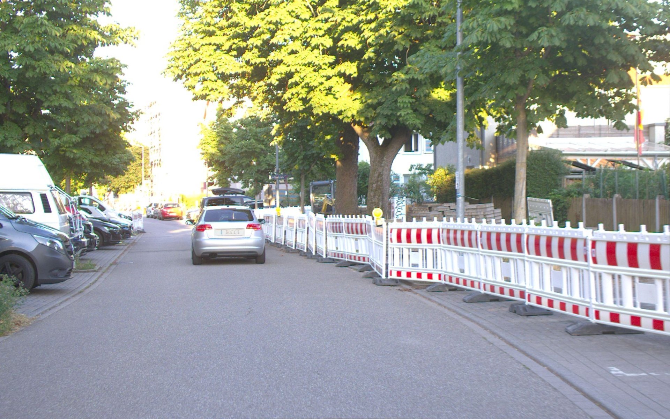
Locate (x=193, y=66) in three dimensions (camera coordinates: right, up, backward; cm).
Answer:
(-433, 429, -3724)

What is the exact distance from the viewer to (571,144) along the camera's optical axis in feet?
145

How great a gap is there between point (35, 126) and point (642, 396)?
20.7m

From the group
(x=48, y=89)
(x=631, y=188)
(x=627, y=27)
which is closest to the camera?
(x=627, y=27)

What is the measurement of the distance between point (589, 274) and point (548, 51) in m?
7.67

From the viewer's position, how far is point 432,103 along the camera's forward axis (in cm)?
3507

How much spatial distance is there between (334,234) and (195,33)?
541 inches

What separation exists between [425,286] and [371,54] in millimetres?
18674

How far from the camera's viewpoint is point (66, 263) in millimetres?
19339

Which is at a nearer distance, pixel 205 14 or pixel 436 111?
pixel 436 111

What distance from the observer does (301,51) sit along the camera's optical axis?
3936cm

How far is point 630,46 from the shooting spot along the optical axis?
1984 cm

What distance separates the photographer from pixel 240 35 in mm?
36959

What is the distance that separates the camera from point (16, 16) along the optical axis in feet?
85.3

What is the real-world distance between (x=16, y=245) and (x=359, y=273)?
7.17 meters

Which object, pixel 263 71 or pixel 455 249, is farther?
pixel 263 71

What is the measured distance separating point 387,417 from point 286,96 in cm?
3406

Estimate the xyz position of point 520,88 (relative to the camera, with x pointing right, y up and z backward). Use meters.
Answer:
(3.24, 1.99, -20.62)

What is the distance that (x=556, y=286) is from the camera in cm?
1421

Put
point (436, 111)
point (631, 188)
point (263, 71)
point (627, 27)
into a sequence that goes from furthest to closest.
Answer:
point (263, 71), point (436, 111), point (631, 188), point (627, 27)

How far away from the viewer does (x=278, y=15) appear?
115 ft

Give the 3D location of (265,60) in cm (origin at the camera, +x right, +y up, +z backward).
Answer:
(-229, 485, -4049)

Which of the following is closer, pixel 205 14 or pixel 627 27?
pixel 627 27
